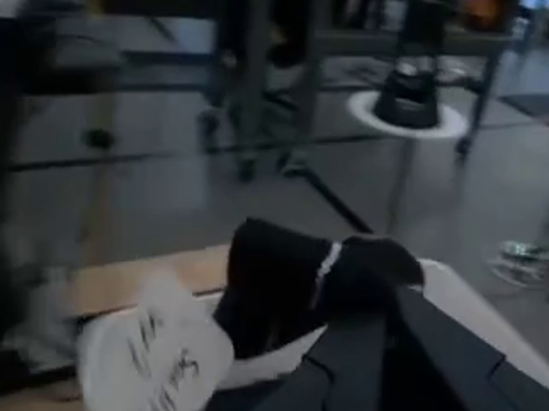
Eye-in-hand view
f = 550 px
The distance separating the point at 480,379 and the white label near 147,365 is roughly 309 millimetres.
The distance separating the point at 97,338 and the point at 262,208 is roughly 1749 millimetres.
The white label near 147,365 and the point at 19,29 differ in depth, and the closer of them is the white label near 147,365.
